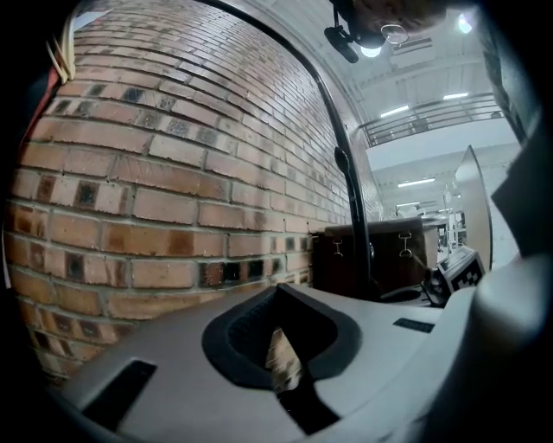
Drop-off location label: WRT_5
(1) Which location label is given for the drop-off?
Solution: WRT_5
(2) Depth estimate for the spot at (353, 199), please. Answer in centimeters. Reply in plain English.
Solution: The spot at (353, 199) appears at a camera distance of 18.9 cm.
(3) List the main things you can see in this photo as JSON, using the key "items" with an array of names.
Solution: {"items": ["brick wall", "dark box with metal latches", "black curved bar", "grey surface with a black-rimmed opening", "ceiling lights", "railing"]}
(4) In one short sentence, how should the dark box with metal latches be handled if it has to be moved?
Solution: Check that its latches are closed, then lift it slowly and keep it level.
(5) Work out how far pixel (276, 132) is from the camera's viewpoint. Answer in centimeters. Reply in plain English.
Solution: The depth of pixel (276, 132) is 42.4 cm.
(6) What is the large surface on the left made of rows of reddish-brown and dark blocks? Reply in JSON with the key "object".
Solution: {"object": "brick wall"}
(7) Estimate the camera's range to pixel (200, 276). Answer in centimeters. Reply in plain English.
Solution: Pixel (200, 276) sits 22.7 cm from the camera.
